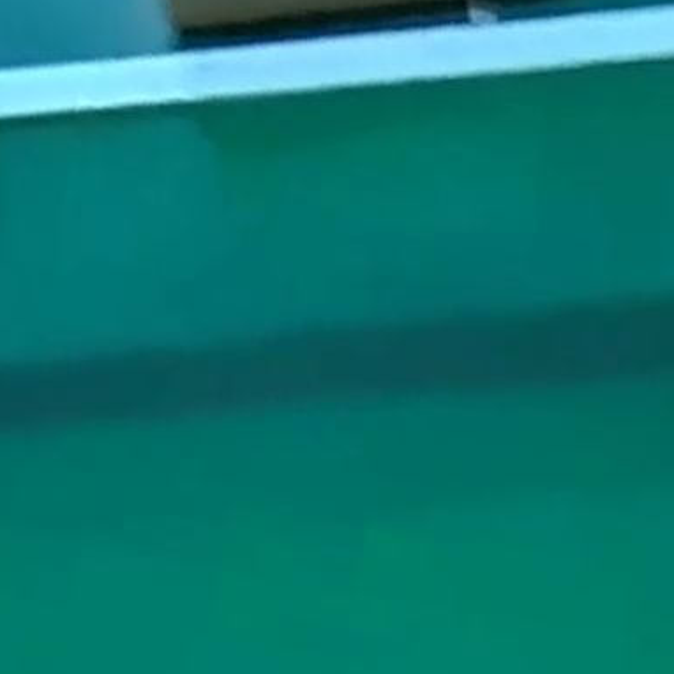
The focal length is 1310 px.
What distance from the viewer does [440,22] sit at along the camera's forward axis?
0.756 m

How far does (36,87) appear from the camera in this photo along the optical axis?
2.430 ft

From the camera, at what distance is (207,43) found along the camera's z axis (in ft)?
2.506

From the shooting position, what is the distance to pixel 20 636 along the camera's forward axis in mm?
804
